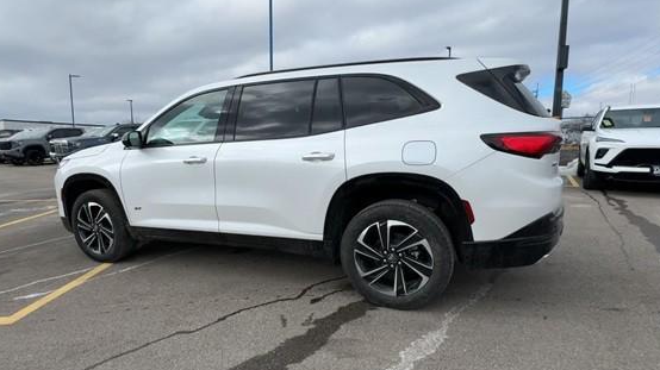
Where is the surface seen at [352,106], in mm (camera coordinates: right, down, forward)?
(167, -601, 3539)

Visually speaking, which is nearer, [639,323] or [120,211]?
[639,323]

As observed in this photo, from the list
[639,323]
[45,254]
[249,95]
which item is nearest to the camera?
[639,323]

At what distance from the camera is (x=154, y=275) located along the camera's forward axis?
4.35m

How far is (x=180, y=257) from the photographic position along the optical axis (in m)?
4.93

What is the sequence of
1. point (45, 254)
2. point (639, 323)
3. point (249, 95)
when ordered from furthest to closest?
point (45, 254) → point (249, 95) → point (639, 323)

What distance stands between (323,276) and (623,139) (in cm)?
684

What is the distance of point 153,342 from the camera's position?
3.00m

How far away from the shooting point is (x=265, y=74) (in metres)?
4.02

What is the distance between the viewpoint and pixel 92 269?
4600mm

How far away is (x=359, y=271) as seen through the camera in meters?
3.50

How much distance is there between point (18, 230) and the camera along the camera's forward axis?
6634 millimetres

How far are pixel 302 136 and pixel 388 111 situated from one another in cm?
70

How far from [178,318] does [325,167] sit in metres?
1.56

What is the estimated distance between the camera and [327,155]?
136 inches

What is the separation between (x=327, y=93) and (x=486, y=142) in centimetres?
127

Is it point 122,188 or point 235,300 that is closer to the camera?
point 235,300

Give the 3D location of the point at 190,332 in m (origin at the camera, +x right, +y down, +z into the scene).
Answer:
(-0.96, 1.01, 3.13)

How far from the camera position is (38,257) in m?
5.12

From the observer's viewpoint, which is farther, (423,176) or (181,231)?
(181,231)

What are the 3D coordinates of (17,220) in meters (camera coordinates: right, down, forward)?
(-5.12, 0.58, 7.39)

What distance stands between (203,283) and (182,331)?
96 centimetres

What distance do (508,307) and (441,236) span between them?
834mm
